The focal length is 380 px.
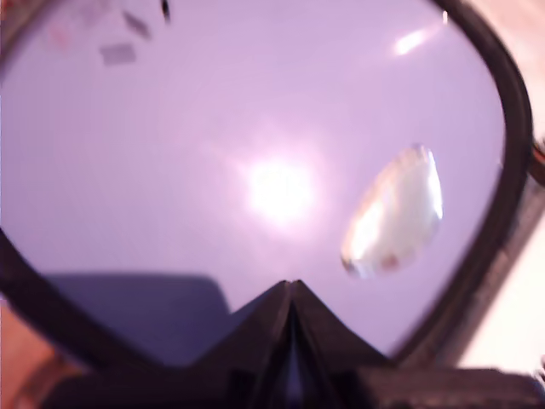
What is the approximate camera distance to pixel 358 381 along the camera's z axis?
56 millimetres

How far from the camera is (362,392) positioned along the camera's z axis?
2.10 inches

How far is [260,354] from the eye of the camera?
0.086 metres

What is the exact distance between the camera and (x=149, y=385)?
0.183ft

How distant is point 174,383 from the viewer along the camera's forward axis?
56 millimetres

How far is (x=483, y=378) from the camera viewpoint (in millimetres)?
55

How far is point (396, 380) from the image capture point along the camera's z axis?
0.055 m

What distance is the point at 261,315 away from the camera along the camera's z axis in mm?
104

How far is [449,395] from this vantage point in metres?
0.052
